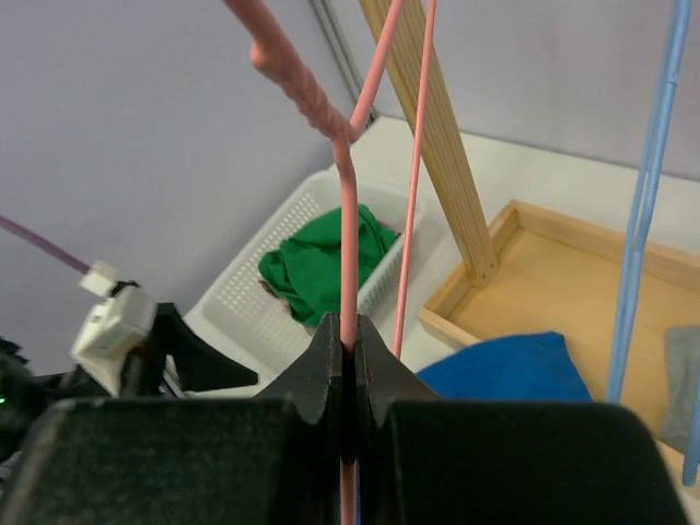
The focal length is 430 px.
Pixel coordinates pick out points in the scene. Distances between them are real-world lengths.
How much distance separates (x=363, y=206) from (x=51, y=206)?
491 millimetres

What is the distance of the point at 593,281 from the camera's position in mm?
571

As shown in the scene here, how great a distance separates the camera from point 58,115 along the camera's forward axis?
62.5 centimetres

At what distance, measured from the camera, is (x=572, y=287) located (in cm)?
57.9

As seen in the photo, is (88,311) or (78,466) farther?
(88,311)

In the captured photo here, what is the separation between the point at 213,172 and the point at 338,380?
812 millimetres

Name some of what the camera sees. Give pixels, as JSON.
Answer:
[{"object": "thin pink wire hanger", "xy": [348, 208]}]

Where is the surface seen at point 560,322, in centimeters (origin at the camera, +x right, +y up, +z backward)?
(26.9, -7.2, -55.6)

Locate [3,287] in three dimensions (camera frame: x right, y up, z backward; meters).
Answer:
(-0.548, -0.031, -0.662)

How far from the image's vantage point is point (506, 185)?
0.74 metres

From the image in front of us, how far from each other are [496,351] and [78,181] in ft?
2.21

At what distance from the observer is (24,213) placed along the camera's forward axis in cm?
64.4

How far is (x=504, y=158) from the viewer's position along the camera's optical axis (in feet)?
2.55

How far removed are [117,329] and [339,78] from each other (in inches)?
31.92

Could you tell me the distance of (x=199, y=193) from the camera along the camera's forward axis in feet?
2.70

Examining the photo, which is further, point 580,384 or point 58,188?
point 58,188

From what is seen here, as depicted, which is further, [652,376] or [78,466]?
[652,376]

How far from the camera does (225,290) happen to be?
717 mm
